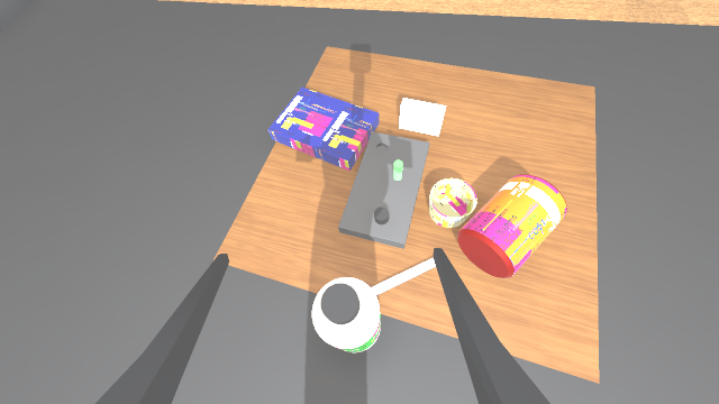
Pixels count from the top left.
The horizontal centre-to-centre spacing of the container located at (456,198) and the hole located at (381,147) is 13.0 cm.
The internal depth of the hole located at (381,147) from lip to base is 0.6 cm.
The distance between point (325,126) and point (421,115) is 14.5 cm.
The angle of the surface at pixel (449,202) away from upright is 90°.
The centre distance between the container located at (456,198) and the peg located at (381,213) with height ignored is 9.2 cm.
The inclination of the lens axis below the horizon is 62°.
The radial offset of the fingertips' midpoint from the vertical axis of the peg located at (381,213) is 12.6 cm.
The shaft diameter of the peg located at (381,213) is 1.9 cm.
